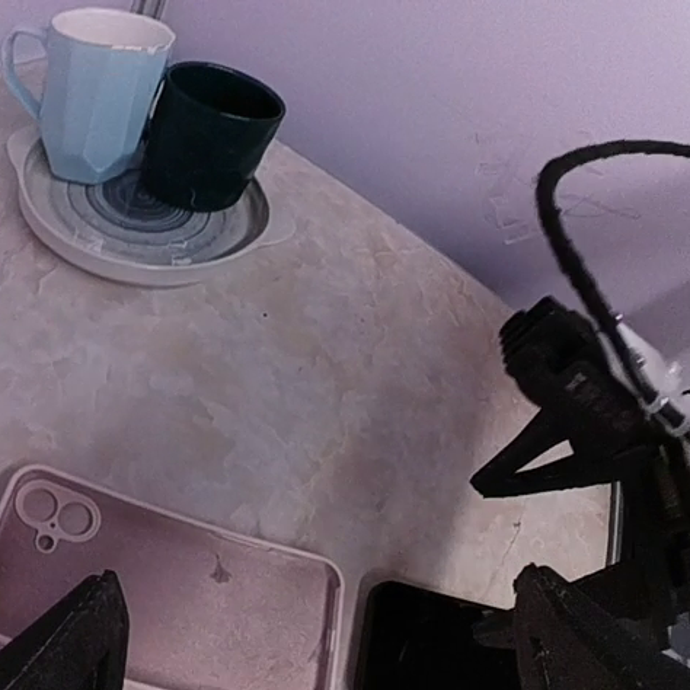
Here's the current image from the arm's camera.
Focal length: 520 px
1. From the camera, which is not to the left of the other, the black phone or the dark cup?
The black phone.
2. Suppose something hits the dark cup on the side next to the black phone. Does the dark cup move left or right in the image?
Left.
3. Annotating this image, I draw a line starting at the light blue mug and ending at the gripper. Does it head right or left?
Right.
